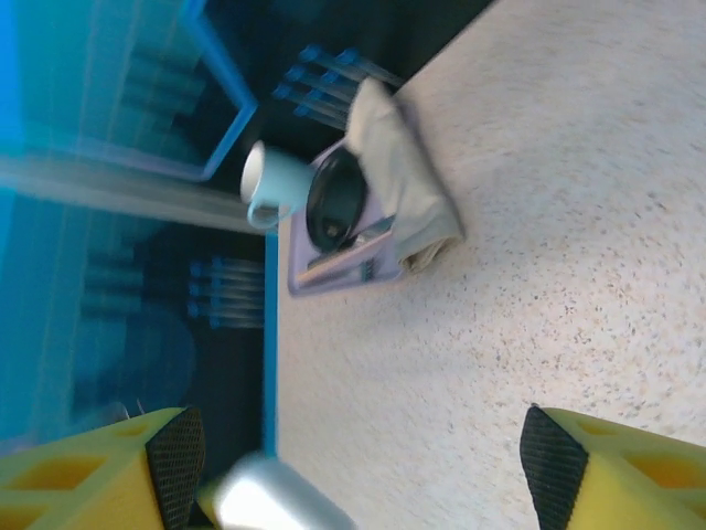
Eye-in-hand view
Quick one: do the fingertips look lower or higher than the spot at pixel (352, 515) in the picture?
Higher
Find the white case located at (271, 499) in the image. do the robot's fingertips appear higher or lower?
Higher
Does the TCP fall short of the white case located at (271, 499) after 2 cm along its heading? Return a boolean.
True
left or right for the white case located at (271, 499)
Left
